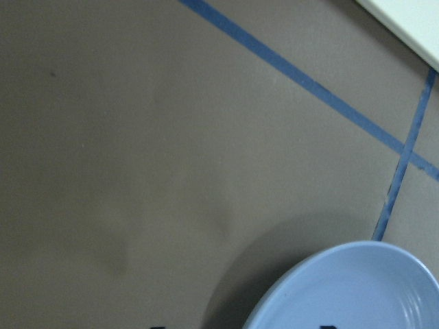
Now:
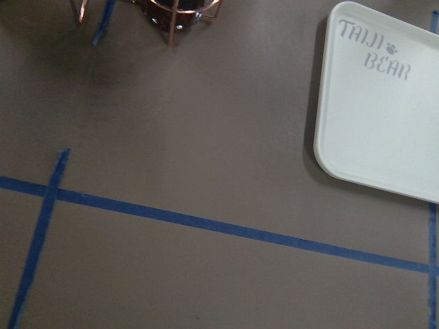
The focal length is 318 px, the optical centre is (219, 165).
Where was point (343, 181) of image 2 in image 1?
out of view
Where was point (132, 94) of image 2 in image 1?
out of view
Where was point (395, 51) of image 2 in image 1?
out of view
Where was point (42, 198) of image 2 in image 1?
out of view
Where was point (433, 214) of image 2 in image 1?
[429, 87]
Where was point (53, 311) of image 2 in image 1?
out of view
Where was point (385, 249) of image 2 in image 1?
[360, 103]
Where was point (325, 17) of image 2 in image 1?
out of view
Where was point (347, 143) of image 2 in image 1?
out of view
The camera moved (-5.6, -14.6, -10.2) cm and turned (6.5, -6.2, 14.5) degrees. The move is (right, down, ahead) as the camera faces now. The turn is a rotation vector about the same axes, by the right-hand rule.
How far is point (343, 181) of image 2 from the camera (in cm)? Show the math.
Same point in image 1: out of view, so can't triangulate
Depth: about 35.7 cm
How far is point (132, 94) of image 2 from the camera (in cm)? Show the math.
Same point in image 1: out of view, so can't triangulate
Depth: about 31.8 cm
